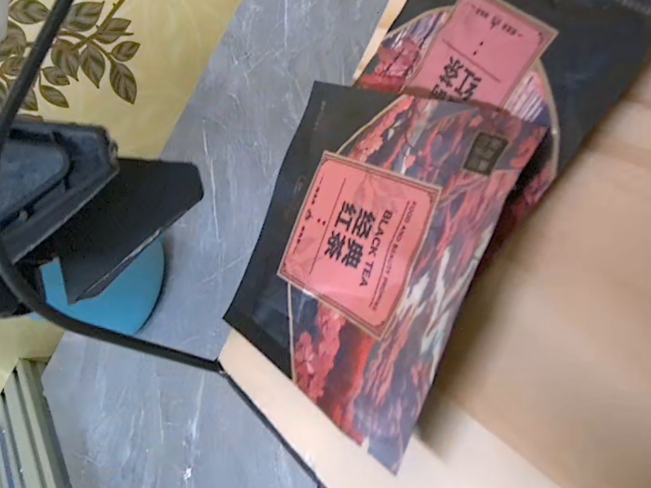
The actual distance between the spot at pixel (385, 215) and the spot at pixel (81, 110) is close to 565 mm.
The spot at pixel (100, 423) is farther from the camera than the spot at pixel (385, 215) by 398 mm.
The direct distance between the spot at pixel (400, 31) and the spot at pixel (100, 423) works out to 483 mm.
